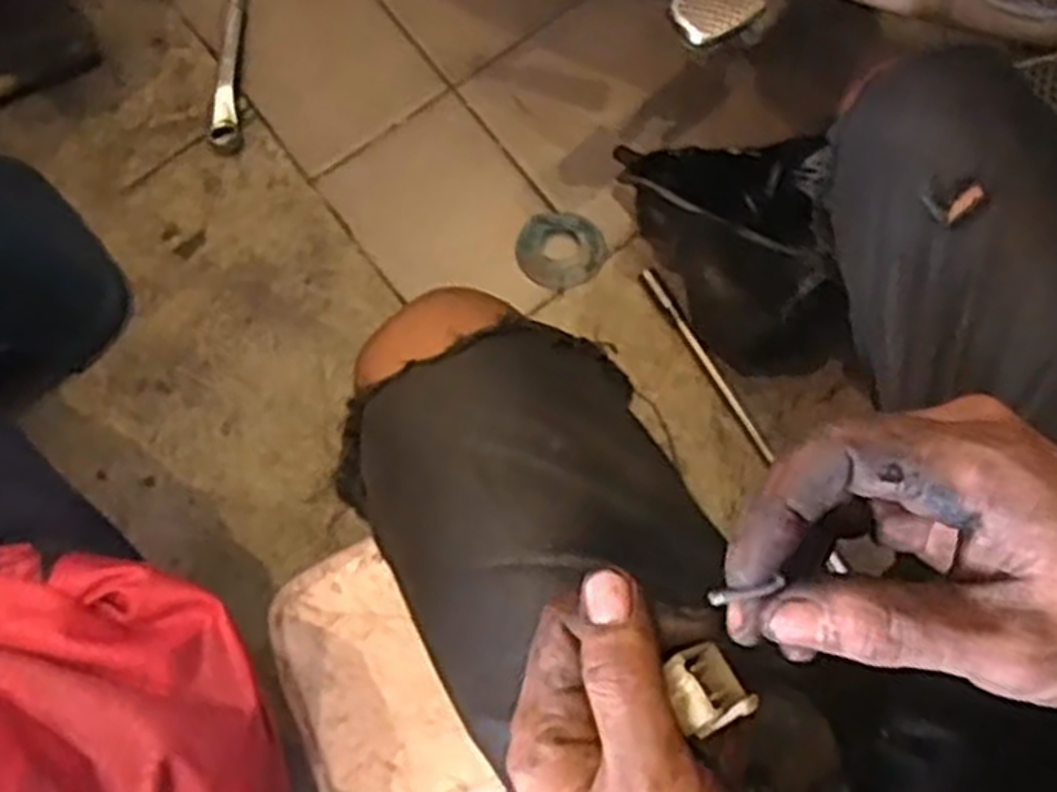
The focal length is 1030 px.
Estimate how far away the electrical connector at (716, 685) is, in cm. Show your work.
Opposite edges: (685, 648), (726, 727)
Actual size ≈ 2.4 cm
Apparent size = sqrt((726 - 685)^2 + (727 - 648)^2) = 89 px
Depth = focal length * actual size / apparent size = 1030 * 2.4 / 89 = 27.8 cm
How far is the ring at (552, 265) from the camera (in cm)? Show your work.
Opposite edges: (514, 252), (608, 252)
Actual size ≈ 7.6 cm
Apparent size = 608 - 514 = 94 px
Depth = focal length * actual size / apparent size = 1030 * 7.6 / 94 = 83.3 cm
